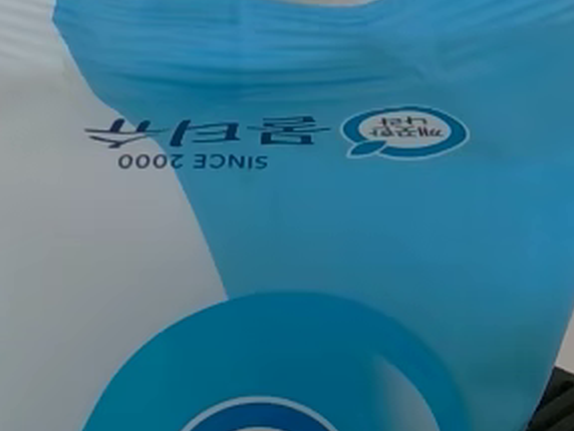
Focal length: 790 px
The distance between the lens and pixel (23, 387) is 3 in.
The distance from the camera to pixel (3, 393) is 3 in.
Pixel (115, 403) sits 3 in from the camera.
